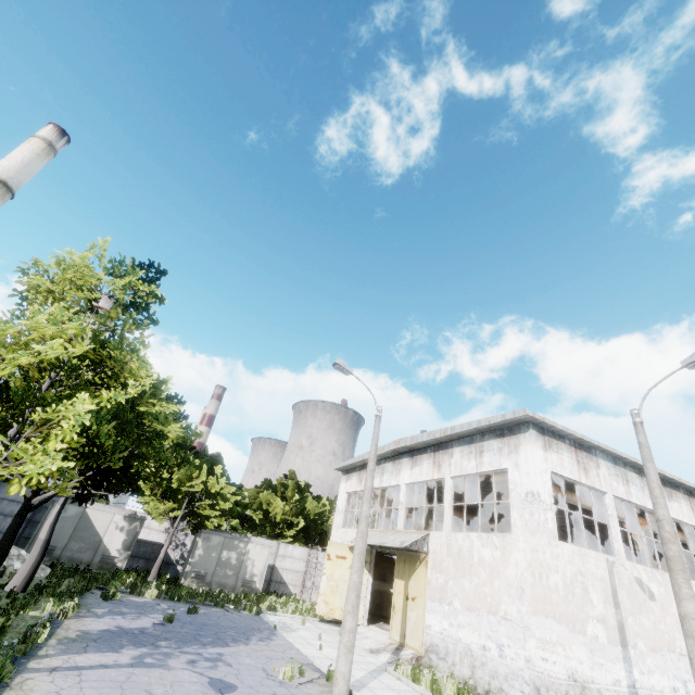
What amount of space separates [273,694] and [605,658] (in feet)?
37.3

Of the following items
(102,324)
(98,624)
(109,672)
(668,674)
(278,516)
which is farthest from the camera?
(278,516)

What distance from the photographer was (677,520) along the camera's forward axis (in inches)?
693

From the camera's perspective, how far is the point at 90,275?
9.70 meters

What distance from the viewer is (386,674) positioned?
43.0ft

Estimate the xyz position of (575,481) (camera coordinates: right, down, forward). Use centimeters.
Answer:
(1000, 589, 1527)

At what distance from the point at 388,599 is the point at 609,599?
1860 centimetres

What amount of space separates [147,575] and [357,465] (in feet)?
50.4

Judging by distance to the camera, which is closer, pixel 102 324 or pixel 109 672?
pixel 109 672

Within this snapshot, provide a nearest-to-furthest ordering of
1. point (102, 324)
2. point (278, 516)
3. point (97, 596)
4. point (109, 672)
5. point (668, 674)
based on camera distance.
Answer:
point (109, 672) < point (102, 324) < point (668, 674) < point (97, 596) < point (278, 516)

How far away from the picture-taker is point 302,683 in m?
10.4

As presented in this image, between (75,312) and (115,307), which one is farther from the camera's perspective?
(115,307)

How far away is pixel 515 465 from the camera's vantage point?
15.0 m

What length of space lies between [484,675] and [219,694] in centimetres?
987

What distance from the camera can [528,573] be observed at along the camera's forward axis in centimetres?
1279

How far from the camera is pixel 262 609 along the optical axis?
2102 cm

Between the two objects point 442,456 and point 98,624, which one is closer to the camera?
point 98,624

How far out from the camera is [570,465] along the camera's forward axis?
15.3m

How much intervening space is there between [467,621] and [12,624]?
15614mm

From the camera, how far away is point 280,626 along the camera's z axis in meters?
17.6

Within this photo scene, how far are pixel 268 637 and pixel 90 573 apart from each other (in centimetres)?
1143

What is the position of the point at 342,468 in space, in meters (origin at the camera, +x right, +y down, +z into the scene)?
(-0.42, 10.30, 29.56)

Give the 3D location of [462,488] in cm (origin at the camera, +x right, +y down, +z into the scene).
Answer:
(886, 1088, 2688)
